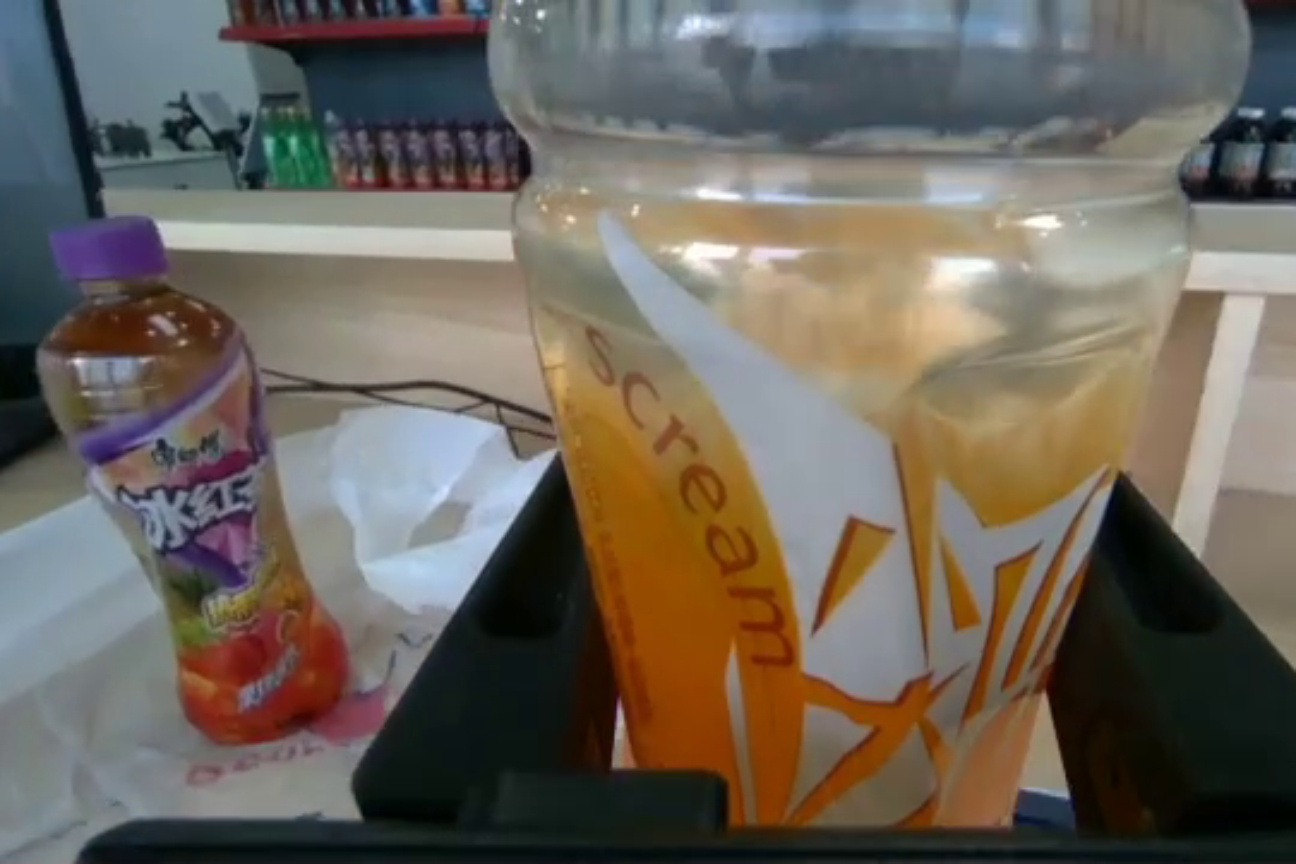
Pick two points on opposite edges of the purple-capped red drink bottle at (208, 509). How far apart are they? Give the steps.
Actual size ≈ 21.5 cm
Edge pixels: (83, 226), (303, 724)
Size in pixels = √((303 - 83)² + (724 - 226)²) = 544 px
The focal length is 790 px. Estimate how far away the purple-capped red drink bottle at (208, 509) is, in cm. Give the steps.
Distance = focal length × actual size / size in pixels = 790 × 21.5 / 544 = 31.2 cm
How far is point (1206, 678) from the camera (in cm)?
7.4
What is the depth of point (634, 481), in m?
0.07
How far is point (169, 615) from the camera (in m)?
0.31
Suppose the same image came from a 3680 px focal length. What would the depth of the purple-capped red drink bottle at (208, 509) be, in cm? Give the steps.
Distance = focal length × actual size / size in pixels = 3680 × 21.5 / 544 = 145.4 cm
